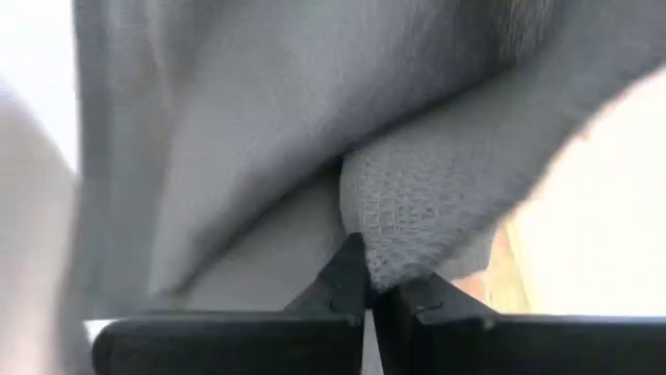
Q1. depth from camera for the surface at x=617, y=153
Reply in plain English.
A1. The surface at x=617, y=153 has a depth from the camera of 19.6cm.

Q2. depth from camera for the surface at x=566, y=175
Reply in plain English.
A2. The surface at x=566, y=175 has a depth from the camera of 19.3cm.

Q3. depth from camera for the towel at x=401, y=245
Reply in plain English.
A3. The towel at x=401, y=245 has a depth from the camera of 8.9cm.

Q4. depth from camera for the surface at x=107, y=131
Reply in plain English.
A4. The surface at x=107, y=131 has a depth from the camera of 18.2cm.

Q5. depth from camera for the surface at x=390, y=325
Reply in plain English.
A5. The surface at x=390, y=325 has a depth from the camera of 7.5cm.

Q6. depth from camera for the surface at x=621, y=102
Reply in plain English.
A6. The surface at x=621, y=102 has a depth from the camera of 21.4cm.

